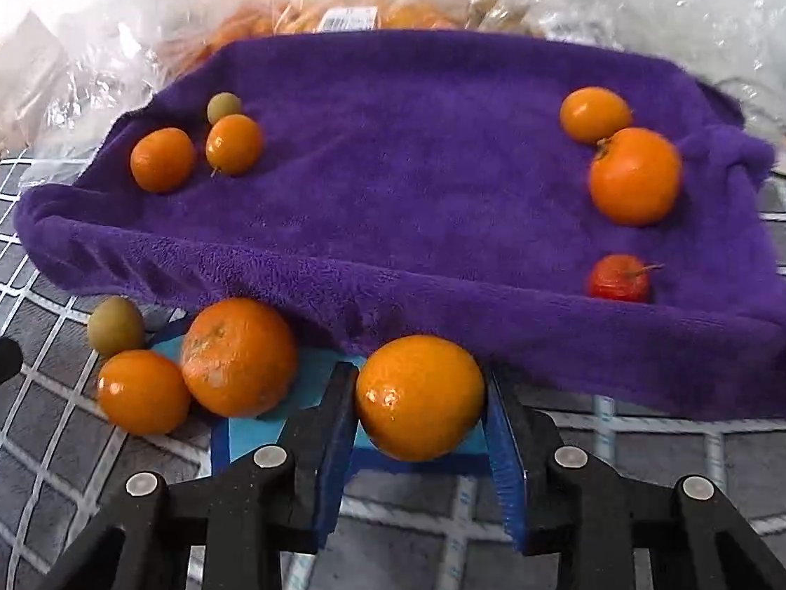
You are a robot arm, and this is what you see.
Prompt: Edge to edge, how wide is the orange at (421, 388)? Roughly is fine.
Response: Edge to edge, the orange at (421, 388) spans 3 centimeters.

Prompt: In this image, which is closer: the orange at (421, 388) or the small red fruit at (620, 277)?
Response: Of the orange at (421, 388) and the small red fruit at (620, 277), the lower depth value goes to the orange.

